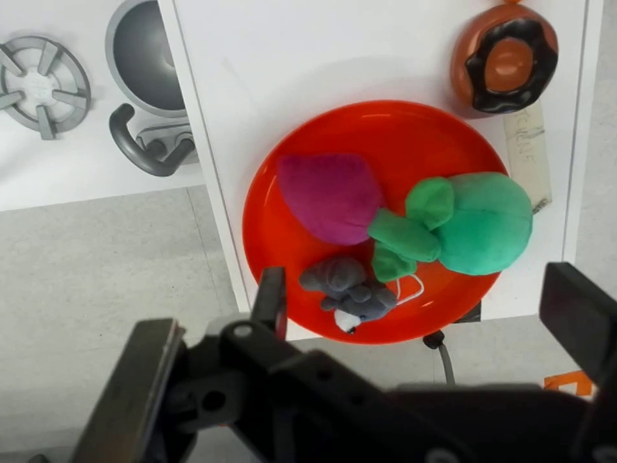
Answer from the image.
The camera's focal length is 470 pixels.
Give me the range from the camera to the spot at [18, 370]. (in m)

1.547

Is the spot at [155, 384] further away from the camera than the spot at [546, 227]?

no

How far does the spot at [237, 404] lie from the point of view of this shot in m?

0.117

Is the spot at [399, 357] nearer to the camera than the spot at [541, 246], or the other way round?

spot at [541, 246]

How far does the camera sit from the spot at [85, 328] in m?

1.458

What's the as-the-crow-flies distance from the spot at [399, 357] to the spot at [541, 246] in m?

1.161

